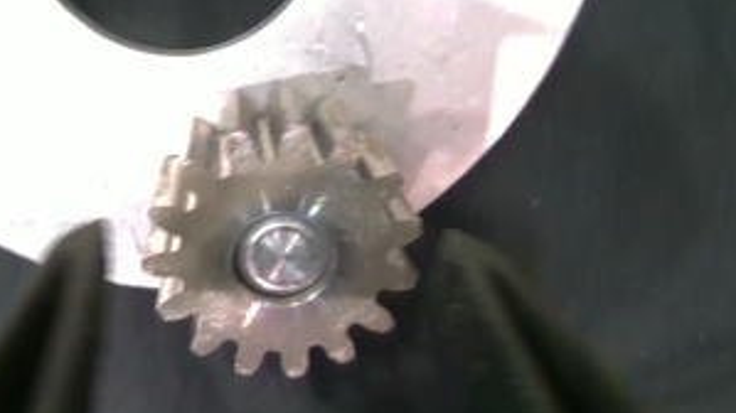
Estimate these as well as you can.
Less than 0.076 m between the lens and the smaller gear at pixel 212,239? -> no
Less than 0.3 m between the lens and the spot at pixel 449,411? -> yes
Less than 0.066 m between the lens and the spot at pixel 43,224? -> no
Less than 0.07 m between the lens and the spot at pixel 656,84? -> no
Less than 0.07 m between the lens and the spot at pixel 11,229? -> no
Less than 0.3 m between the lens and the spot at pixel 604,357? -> yes
